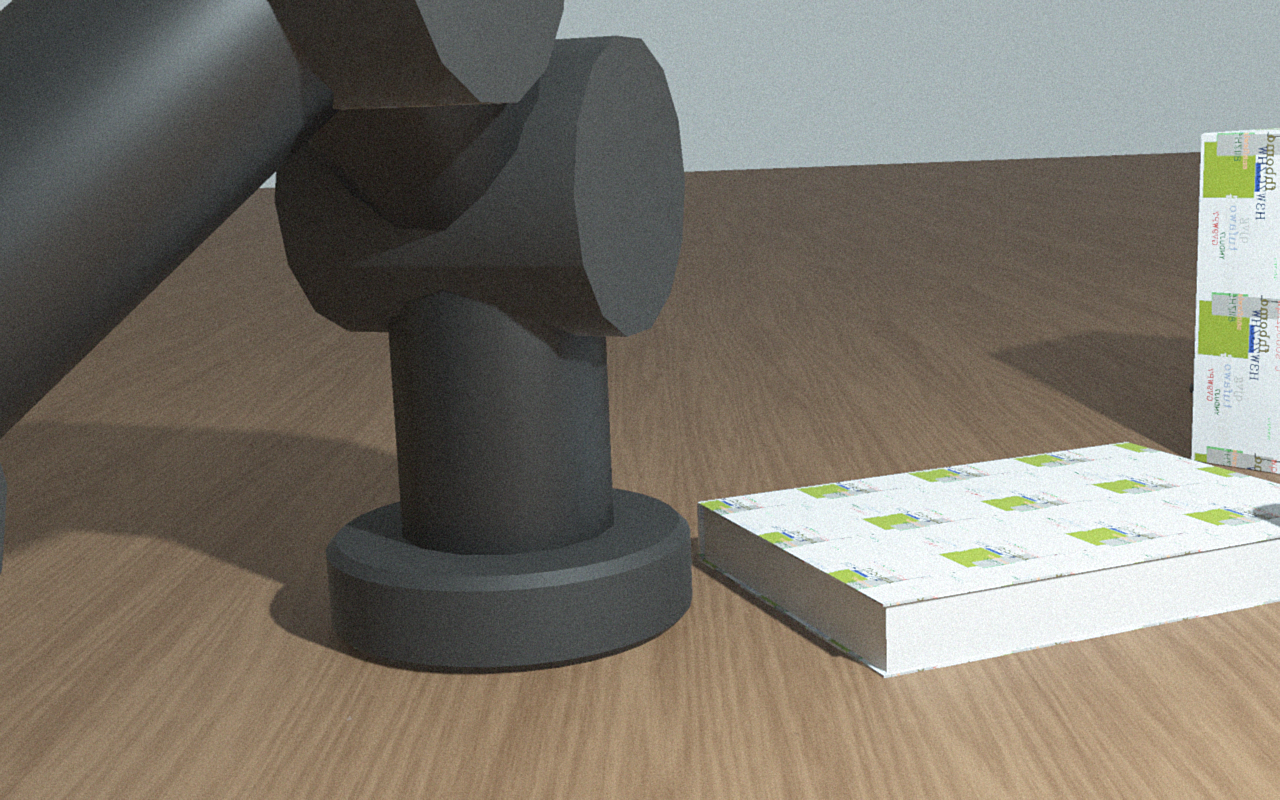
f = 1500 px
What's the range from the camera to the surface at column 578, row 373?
Approximately 53.8 cm.
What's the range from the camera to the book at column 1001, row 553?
Approximately 54.5 cm.
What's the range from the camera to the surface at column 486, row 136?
Approximately 47.9 cm.
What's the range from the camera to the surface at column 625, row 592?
Approximately 52.5 cm.
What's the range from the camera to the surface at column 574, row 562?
Approximately 52.3 cm.
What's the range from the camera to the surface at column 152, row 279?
Approximately 41.8 cm.
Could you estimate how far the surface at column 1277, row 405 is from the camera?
Looks like 73.9 cm.
